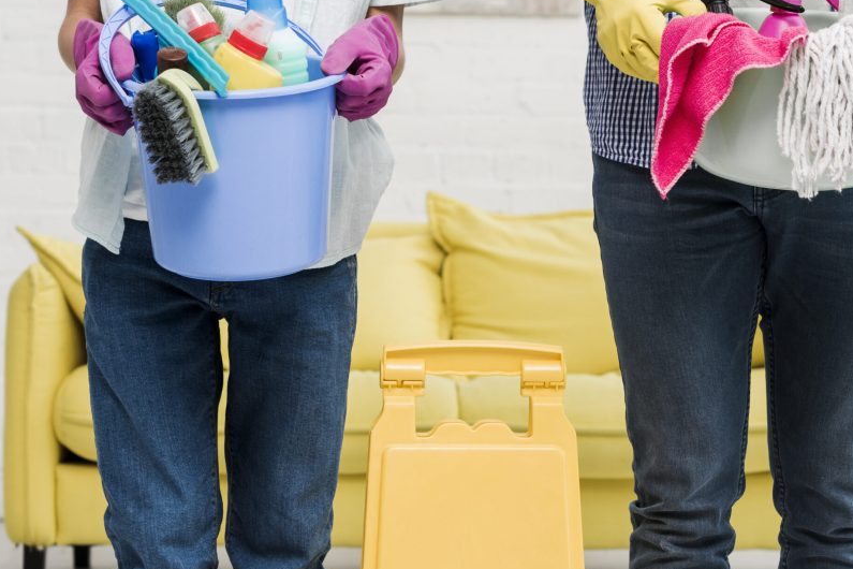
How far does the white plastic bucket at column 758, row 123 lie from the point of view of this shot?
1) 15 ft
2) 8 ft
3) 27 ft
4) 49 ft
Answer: 2
